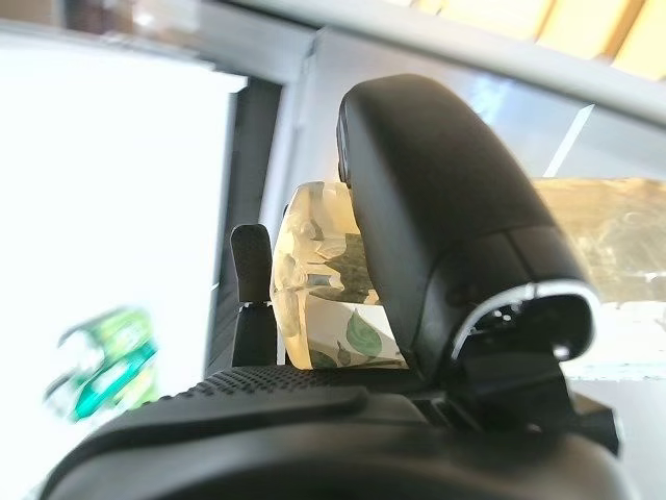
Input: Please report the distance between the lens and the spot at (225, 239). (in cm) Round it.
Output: 54 cm
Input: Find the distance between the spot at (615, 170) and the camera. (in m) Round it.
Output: 0.27 m
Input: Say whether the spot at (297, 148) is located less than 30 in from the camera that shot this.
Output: yes
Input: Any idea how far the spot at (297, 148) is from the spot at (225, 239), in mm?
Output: 235 mm
